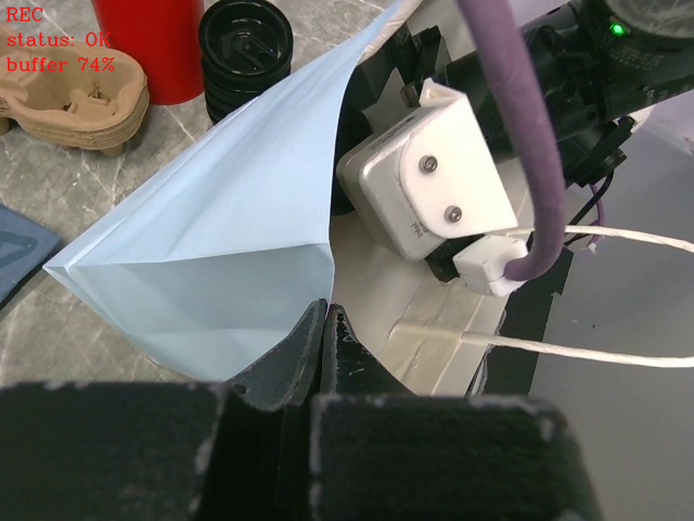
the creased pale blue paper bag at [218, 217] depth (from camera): 0.16 m.
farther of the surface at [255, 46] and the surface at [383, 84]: The surface at [255, 46].
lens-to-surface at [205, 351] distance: 0.21 m.
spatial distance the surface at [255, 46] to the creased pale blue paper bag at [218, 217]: 0.33 m.
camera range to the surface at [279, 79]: 0.42 m.
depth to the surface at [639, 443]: 0.42 m.
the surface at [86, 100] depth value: 0.43 m.
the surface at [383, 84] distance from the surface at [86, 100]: 0.38 m.
